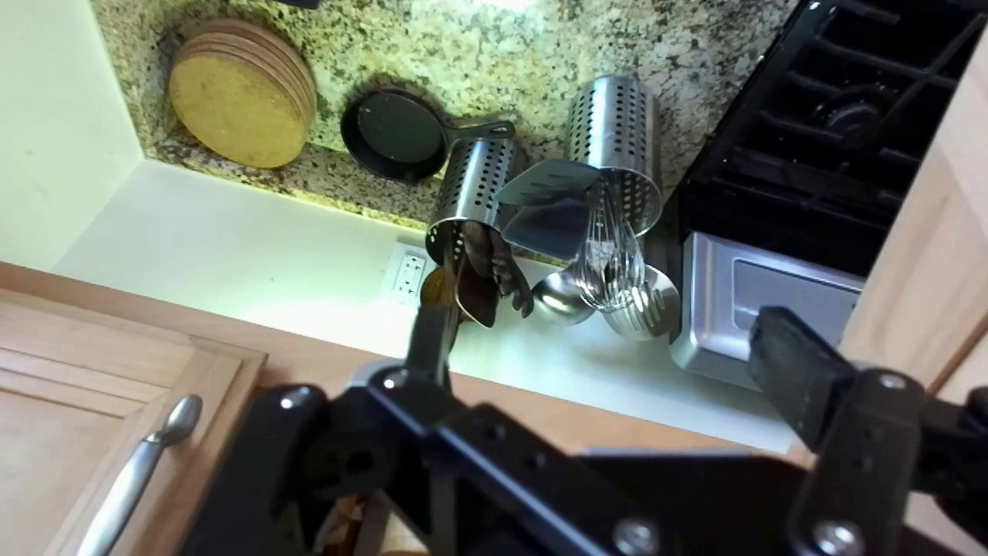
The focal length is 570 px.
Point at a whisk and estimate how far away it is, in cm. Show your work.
Pixel: (608, 257)
Endpoints: (610, 175), (610, 311)
Span in pixels = 311 − 175 = 136 px
Physical span ≈ 16.6 cm
Depth = focal length × physical span ÷ span in pixels = 570 × 16.6 ÷ 136 = 69.6 cm
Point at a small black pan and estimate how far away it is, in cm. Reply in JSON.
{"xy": [399, 140], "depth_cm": 84.4}
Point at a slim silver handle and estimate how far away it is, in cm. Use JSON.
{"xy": [128, 487], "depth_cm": 26.7}
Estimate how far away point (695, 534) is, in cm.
8.0
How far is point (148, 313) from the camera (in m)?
0.358
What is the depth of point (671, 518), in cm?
8.3
